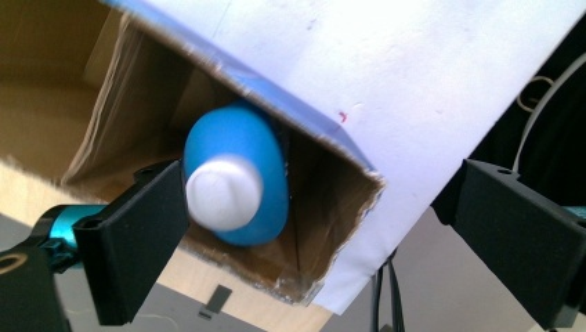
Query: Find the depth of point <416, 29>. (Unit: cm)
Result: About 29 cm
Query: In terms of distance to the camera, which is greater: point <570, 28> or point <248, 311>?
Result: Point <248, 311>
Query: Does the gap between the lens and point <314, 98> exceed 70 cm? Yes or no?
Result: No
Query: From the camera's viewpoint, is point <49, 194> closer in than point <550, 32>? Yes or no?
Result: No
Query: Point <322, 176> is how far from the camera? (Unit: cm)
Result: About 29 cm
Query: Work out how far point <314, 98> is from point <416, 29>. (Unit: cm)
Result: About 12 cm
